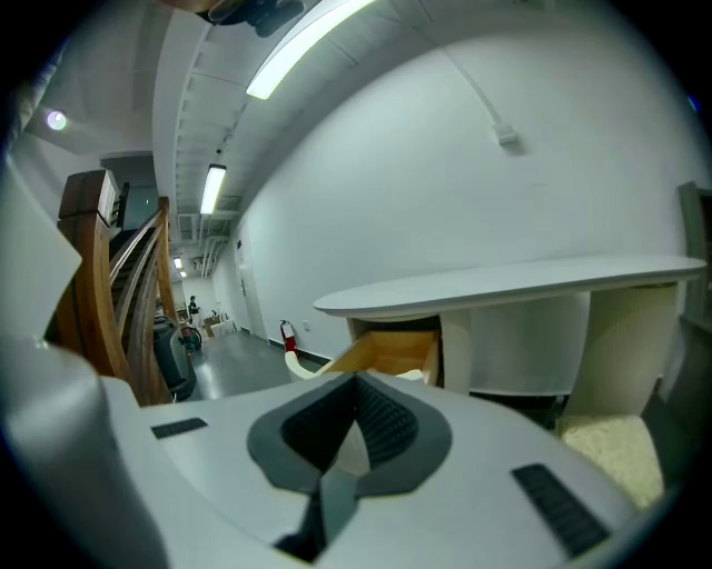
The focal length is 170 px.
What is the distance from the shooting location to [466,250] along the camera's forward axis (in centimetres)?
66.9

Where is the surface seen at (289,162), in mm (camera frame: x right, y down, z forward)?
(-678, -1219, 1378)

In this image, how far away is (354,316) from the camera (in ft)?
1.03

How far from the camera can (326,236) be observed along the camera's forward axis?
3.913 ft

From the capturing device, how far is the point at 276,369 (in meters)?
1.65

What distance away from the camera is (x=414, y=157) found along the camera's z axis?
0.72 meters

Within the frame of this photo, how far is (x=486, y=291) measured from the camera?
224 millimetres

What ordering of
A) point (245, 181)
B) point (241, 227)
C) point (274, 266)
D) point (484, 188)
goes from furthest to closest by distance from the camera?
point (241, 227) > point (245, 181) > point (274, 266) > point (484, 188)

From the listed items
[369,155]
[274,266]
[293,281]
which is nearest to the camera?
[369,155]

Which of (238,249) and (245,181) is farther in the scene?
(238,249)

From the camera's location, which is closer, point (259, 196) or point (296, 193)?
point (296, 193)

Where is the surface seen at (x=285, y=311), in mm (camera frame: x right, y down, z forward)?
(-822, 298, 1793)

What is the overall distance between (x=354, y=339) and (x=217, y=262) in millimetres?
6123

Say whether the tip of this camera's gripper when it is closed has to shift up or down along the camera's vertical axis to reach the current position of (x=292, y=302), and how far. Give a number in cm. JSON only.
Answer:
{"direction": "down", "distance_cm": 12.7}

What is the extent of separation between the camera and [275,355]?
2029 millimetres

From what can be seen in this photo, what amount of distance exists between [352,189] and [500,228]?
2.813ft

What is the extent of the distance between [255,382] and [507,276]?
2.06 meters

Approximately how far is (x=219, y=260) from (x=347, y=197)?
16.678 ft

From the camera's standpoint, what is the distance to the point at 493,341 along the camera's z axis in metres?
0.63

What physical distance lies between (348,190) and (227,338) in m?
4.24

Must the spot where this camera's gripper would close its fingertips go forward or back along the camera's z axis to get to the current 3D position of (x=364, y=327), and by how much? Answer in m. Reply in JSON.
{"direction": "forward", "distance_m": 0.381}

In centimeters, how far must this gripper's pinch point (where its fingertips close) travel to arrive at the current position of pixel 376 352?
39.7

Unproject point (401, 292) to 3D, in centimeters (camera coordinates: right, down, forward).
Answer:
(10.3, 1.8, 39.3)

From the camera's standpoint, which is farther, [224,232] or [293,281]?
[224,232]

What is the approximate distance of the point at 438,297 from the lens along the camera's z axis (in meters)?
0.26

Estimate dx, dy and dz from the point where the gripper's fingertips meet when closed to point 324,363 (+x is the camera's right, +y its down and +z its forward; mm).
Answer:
(-317, 701, 1396)

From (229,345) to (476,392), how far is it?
12.617 ft
